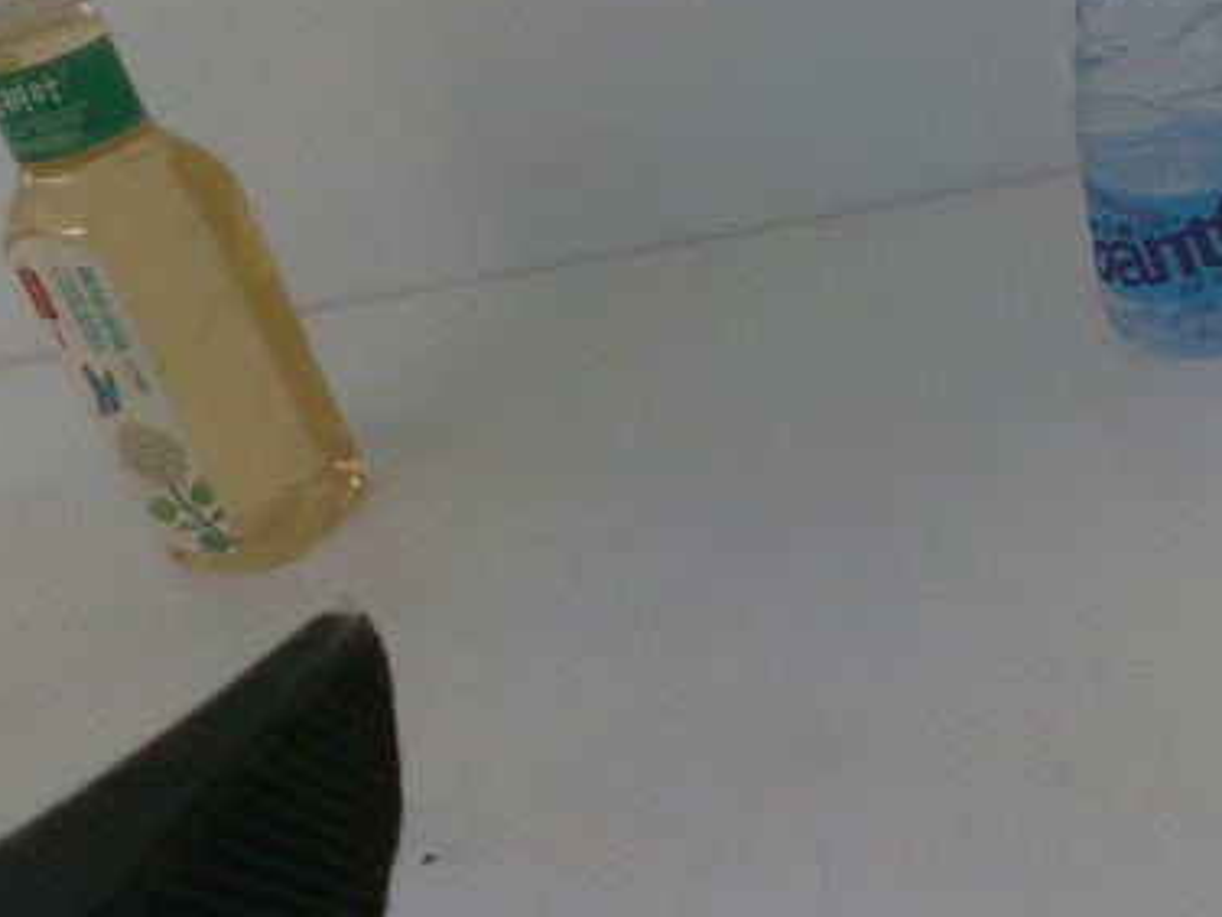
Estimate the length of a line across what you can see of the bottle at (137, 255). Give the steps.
True size: about 7.0 cm
Opposite edges: (36, 309), (246, 199)
Apparent size = sqrt((246 - 36)^2 + (309 - 199)^2) = 237 px
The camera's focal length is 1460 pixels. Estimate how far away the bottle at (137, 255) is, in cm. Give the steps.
Distance from the camera = focal length * true size / apparent size = 1460 * 7.0 / 237 = 43.1 cm
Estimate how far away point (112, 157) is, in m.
0.44
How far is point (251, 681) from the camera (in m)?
0.10
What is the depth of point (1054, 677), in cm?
35.4
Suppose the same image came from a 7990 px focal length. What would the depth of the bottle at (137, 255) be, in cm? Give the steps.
Distance from the camera = focal length * true size / apparent size = 7990 * 7.0 / 237 = 236.0 cm
